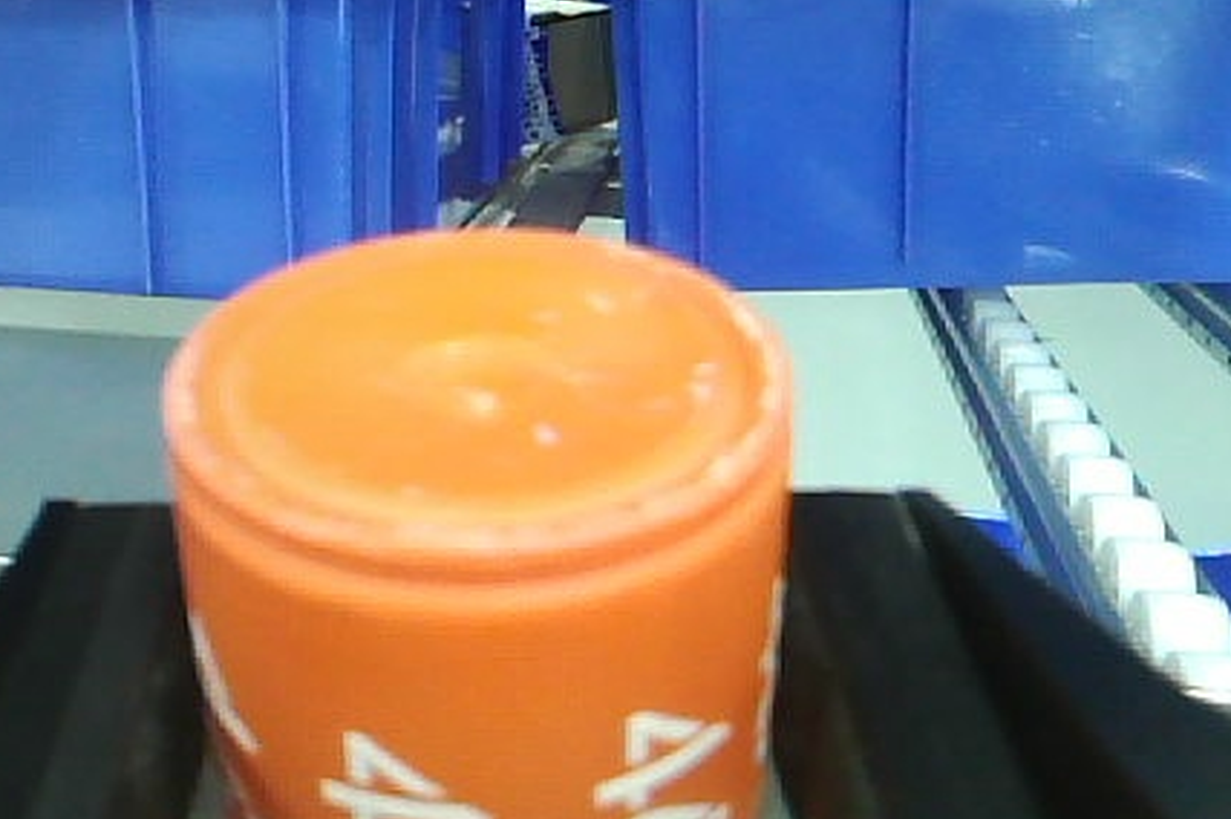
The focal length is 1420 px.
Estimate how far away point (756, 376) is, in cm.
9.6
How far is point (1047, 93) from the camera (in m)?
0.69
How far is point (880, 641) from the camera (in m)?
0.09
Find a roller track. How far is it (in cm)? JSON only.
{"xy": [1102, 480], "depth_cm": 50.3}
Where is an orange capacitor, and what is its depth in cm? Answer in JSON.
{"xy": [480, 425], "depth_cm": 9.1}
